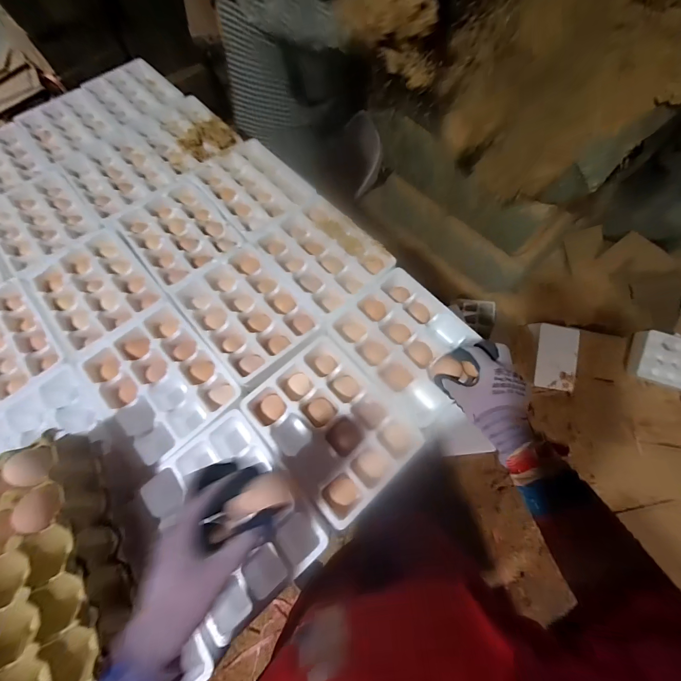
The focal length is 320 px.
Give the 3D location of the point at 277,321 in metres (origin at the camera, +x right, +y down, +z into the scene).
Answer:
(-0.113, -0.034, 0.578)

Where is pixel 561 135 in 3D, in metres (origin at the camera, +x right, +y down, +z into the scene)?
(0.518, -0.482, 0.760)

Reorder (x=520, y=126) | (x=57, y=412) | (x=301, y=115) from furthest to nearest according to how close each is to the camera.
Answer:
(x=301, y=115) > (x=520, y=126) > (x=57, y=412)

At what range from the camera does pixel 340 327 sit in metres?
0.584

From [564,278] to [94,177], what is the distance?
179.0cm

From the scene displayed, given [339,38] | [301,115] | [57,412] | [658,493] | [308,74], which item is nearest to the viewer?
[57,412]

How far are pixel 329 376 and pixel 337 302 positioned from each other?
5.82 inches

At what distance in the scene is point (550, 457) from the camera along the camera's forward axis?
34.8cm

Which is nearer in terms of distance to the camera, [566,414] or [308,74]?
[308,74]

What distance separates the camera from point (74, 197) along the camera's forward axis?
2.364 ft

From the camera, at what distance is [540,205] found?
0.944 metres

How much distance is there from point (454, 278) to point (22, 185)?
140.1 centimetres

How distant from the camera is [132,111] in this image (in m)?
0.837

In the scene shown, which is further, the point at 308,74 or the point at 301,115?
the point at 301,115

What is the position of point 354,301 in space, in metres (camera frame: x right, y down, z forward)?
(0.025, -0.071, 0.585)

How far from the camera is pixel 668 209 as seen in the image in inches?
53.11

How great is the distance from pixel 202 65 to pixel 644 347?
7.614 feet

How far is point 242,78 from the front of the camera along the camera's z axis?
2.867 feet

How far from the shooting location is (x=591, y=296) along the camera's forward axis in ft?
4.885

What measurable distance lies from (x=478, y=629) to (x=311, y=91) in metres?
1.126

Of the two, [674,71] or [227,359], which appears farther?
[674,71]

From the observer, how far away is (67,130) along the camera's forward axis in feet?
2.723

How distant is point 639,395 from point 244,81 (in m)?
1.791
